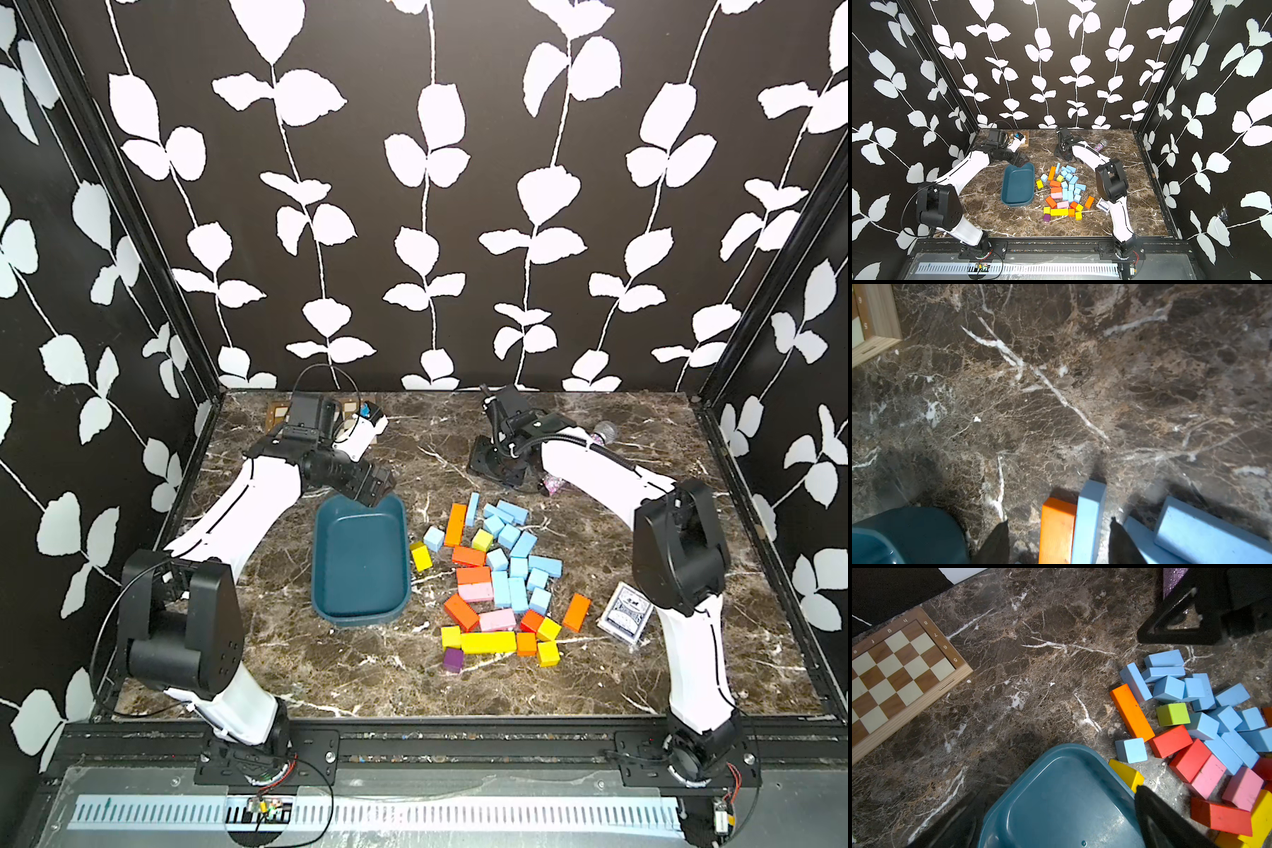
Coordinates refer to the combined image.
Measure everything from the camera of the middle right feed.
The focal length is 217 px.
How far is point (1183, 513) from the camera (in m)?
0.138
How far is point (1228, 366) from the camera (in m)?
0.133
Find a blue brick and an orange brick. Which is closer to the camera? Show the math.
Blue brick: at (1089, 525), depth: about 14.9 cm
Orange brick: at (1055, 545), depth: about 17.6 cm
Compare the depths: 14.9 < 17.6
Closer to the camera: blue brick
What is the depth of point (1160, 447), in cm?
15.3
